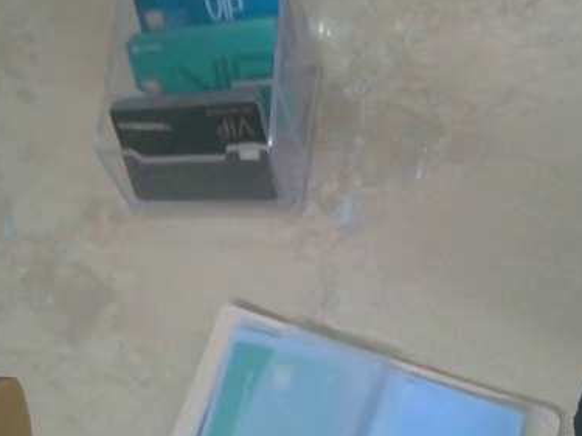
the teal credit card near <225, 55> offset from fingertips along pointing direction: 24.2 cm
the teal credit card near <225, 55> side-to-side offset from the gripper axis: left by 4.1 cm
